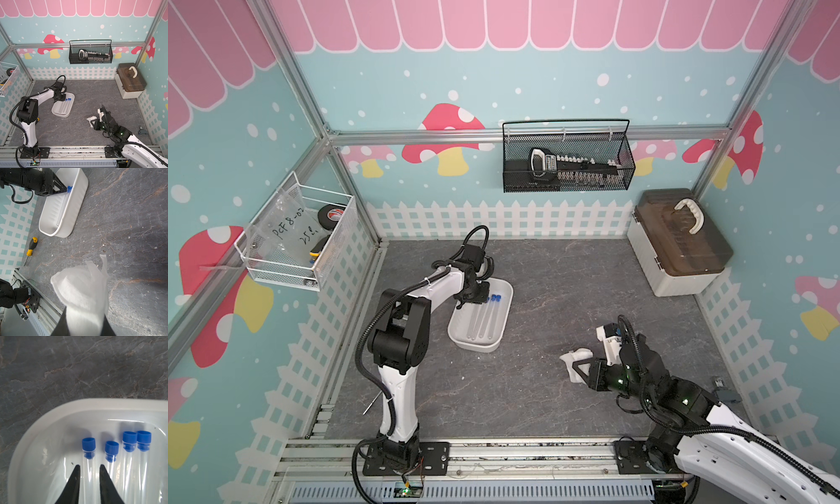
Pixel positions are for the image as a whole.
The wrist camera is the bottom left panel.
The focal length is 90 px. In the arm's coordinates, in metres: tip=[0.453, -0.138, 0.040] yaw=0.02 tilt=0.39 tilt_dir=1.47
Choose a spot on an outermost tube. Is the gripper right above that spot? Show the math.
Outermost tube: at (89, 475)
Spot straight below the gripper: (88, 459)
Gap right in the picture ≈ 0.003 m
Gap up in the picture ≈ -0.021 m
Picture right, in the arm's axes = (cos(yaw), sin(yaw)) = (cos(0.02), sin(0.02)) = (1.000, 0.020)
Picture up, in the arm's axes = (-sin(yaw), cos(yaw)) = (-0.020, 1.000)
Move = gap right * picture right + gap up * picture up = 0.003 * (1.000, 0.020) + (-0.021) * (-0.020, 1.000) = (0.003, -0.021) m
Goal = tip + move = (0.453, -0.138) + (0.003, -0.021) = (0.456, -0.159) m
Length of the move = sqrt(0.003^2 + (-0.021)^2) = 0.021 m
Lined up (within 0.02 m)? 0.021 >= 0.02, so no
